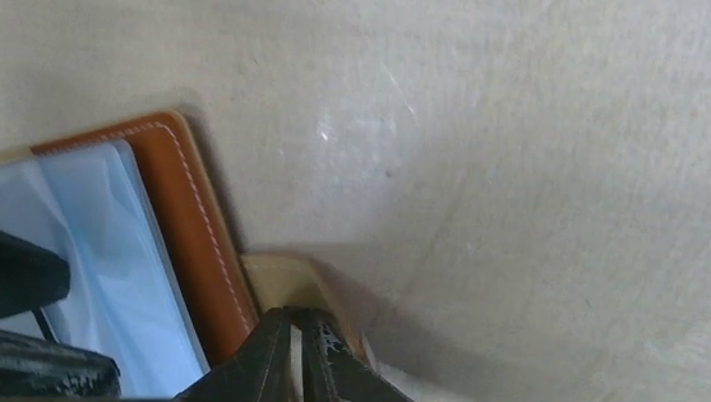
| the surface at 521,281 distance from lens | 0.126 m |
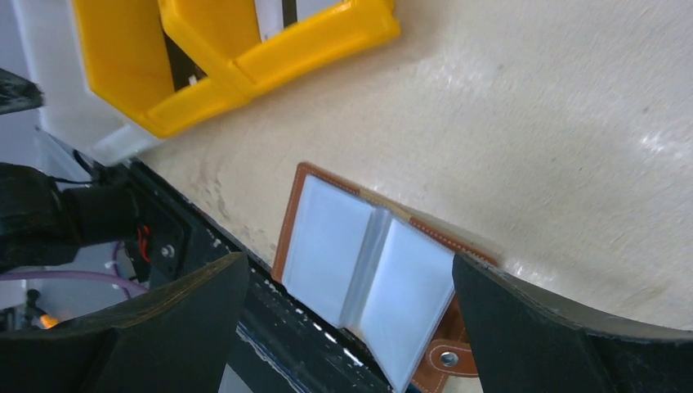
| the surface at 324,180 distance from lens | 0.258 m |
